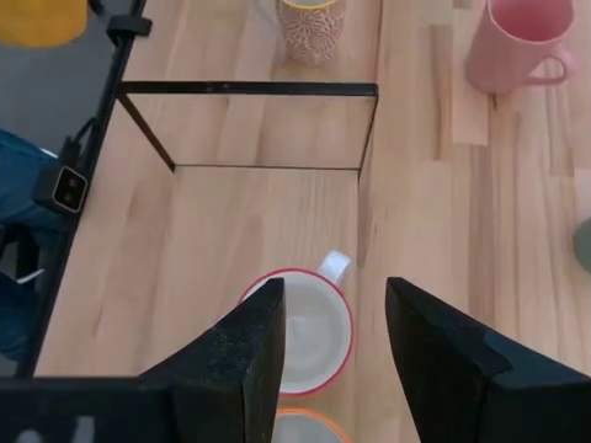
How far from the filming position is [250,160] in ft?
1.577

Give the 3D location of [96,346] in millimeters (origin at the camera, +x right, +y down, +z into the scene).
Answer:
(-211, 133, 422)

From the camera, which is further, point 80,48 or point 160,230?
point 80,48

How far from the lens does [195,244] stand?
15.93 inches

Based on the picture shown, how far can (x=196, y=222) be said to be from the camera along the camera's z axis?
0.412 meters

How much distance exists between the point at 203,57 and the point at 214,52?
1.6 cm

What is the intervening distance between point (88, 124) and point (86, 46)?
1.229 metres

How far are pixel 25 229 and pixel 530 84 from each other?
1377mm

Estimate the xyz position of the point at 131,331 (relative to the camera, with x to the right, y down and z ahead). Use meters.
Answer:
(-0.175, 0.118, 0.424)

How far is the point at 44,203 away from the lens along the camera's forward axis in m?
0.423

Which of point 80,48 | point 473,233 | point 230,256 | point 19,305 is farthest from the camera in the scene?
point 80,48

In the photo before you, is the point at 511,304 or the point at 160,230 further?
the point at 160,230

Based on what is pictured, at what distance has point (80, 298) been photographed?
43.9 cm

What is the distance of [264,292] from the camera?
95 mm

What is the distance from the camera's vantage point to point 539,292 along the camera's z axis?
0.412 meters

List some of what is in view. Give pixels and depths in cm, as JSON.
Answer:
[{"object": "red-rimmed mug", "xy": [299, 331], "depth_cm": 28.2}]

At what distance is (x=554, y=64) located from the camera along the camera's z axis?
495 mm

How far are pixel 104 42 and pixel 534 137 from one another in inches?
60.16
